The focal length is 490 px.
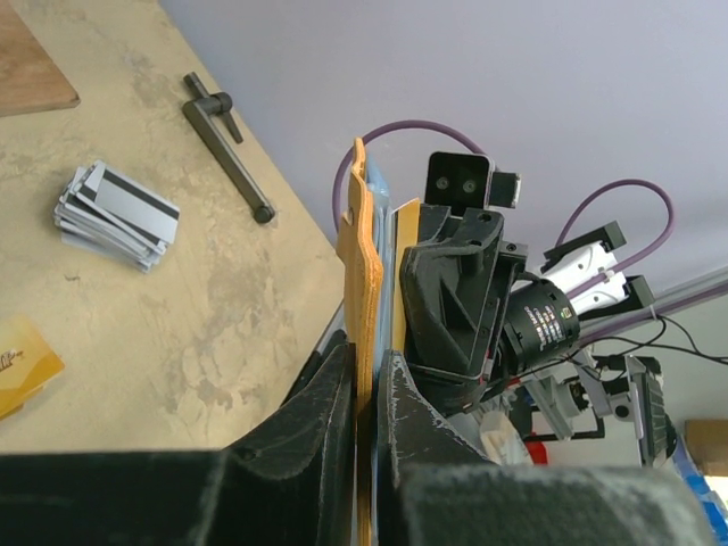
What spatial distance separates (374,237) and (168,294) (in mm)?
471

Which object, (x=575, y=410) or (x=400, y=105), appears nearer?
(x=400, y=105)

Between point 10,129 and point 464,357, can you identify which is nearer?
point 464,357

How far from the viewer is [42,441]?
0.390 meters

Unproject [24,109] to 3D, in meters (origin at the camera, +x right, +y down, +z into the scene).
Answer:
(-0.329, -0.159, 0.495)

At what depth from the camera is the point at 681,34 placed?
620mm

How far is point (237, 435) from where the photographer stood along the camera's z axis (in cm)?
54.1

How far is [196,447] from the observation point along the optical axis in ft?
1.620

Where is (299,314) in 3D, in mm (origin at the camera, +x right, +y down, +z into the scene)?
(-92, 61, 721)

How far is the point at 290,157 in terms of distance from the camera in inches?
33.89

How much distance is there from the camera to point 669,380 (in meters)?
2.560

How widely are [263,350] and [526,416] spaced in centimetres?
119.8

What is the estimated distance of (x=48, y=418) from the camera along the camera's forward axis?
15.77 inches

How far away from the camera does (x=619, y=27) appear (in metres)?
0.638

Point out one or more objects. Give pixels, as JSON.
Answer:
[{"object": "yellow-orange card", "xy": [399, 294]}]

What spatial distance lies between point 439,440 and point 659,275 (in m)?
0.847

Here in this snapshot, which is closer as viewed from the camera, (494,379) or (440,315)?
(440,315)

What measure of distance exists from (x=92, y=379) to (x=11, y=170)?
0.206m
